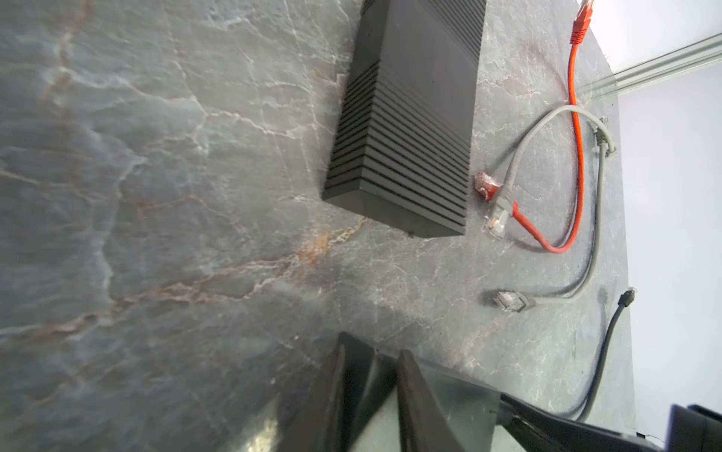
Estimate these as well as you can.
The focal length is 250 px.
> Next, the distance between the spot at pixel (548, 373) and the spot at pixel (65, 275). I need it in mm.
Best guess: 334mm.
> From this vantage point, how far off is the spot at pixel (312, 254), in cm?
I'd say 10.6cm.
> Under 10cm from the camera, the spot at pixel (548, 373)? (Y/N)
N
